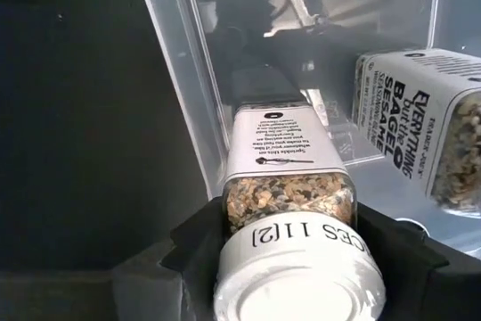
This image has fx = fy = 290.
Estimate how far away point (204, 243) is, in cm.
7.4
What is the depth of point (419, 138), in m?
0.11
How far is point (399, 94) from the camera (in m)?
0.12
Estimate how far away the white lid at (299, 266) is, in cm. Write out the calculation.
True span: about 3.8 cm
Opposite edges: (220, 266), (375, 266)
Apparent span = 375 - 220 = 155 px
Depth = focal length * true span / apparent span = 290 * 3.8 / 155 = 7.1 cm
